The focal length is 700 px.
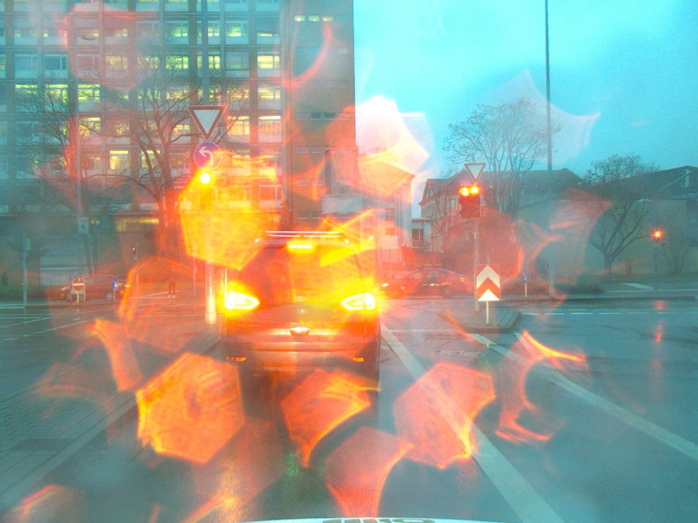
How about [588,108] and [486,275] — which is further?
[588,108]

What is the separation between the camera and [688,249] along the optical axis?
52.1 metres

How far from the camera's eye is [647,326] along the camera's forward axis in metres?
14.6

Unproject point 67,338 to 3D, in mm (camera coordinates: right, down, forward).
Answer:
(-12355, 3214, 30781)

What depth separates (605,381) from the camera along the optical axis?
1445cm

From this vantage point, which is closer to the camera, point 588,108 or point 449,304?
point 449,304

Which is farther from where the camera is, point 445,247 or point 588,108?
point 588,108

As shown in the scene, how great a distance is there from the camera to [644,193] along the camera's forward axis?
144 feet

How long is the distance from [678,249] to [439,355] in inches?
1696

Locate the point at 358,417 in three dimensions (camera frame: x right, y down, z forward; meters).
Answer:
(0.10, 1.55, 7.33)

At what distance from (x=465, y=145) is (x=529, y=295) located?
487cm

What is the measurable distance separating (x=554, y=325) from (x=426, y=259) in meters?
3.02

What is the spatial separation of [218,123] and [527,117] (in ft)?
25.8

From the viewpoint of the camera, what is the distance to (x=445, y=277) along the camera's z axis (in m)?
15.4

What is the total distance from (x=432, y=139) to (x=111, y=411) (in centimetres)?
1343

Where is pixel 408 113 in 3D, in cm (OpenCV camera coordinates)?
(154, -369, 1836)

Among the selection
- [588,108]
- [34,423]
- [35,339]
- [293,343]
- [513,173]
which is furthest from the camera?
[35,339]

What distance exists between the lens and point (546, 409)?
1479 centimetres

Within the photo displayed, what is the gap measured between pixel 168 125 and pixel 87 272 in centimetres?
1812

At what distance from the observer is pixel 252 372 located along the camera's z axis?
24.6 feet

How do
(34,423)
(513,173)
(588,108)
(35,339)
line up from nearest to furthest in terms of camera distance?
1. (34,423)
2. (513,173)
3. (588,108)
4. (35,339)

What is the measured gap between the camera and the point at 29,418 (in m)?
6.22

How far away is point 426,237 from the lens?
1555 cm
